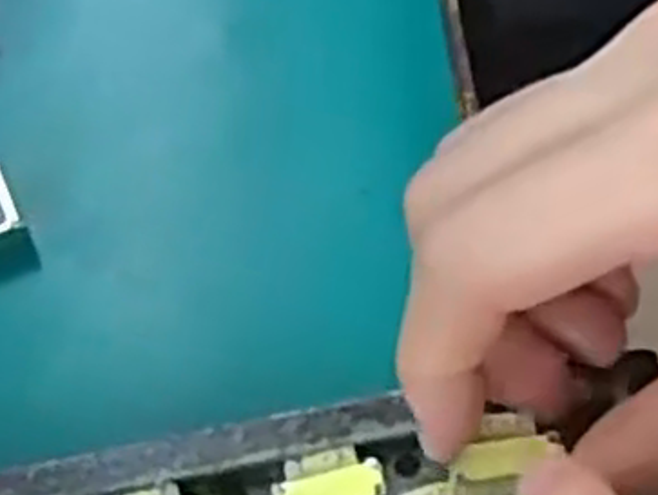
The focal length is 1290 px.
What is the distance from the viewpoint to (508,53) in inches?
23.19

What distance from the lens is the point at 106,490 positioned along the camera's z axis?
0.787 ft

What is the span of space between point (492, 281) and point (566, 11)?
42.5 cm

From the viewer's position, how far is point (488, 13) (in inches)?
23.52

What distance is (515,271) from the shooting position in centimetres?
19.6

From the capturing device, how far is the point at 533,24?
0.596 metres

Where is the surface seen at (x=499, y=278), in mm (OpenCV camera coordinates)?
(26, 5, 198)

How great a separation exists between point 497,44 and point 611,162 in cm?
41.1

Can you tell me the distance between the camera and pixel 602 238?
19.0 cm

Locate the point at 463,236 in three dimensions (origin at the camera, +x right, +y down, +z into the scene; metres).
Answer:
(0.021, -0.002, 0.199)

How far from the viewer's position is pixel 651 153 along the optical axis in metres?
0.185

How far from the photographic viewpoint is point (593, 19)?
59.9cm

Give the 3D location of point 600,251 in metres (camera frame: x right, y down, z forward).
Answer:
(0.040, 0.001, 0.191)

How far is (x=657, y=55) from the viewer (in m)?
0.200
